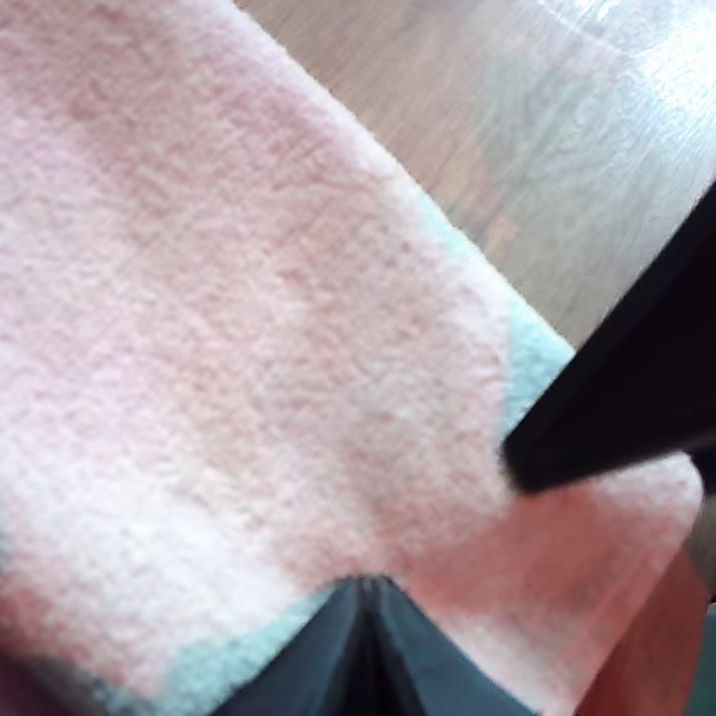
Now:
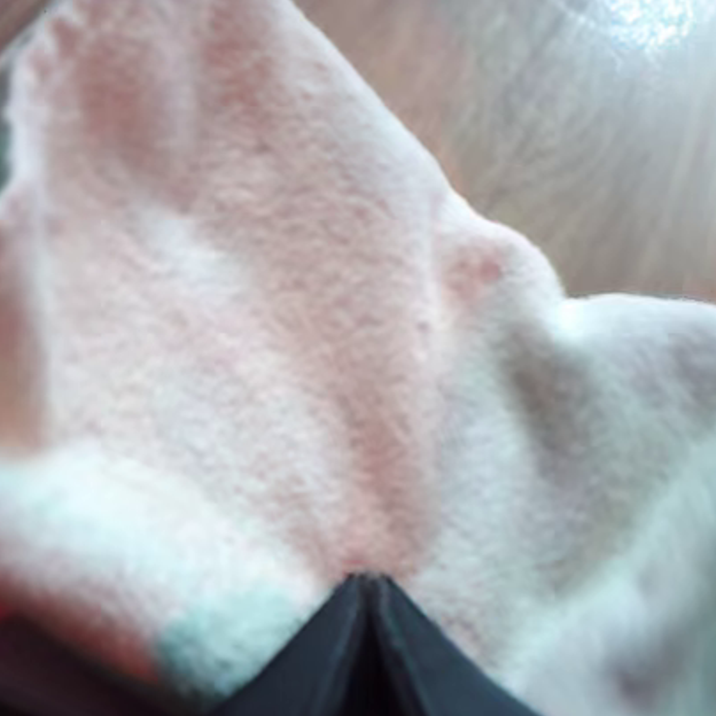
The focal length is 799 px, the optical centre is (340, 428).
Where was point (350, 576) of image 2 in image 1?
moved
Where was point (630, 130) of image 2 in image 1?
[649, 137]
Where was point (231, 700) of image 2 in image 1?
on the gripper
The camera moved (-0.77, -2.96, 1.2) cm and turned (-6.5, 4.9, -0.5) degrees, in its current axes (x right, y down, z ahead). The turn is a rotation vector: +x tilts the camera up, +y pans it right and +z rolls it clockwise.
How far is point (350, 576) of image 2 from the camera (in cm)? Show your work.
Same point in image 1: it moved, so can't triangulate
Estimated depth ≈ 13.1 cm
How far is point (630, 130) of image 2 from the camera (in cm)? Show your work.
Same point in image 1: (649, 137)
Lens distortion: small
With the camera's turn undone = (649, 137) rotated by (6.5, -4.9, 0.5) degrees = (589, 43)
Parallax in y = 43 - 130 = -87 px
Pixels from centre = 43 - 428 = -385 px
Depth = (focal length · move down - pixels from centre · move ahead) / parallax = (799 · (-2.96) - (-385) · 1.2) / (-87) = (-2365.04 - (-462)) / (-87) = -1903.04 / (-87) = 21.9 cm
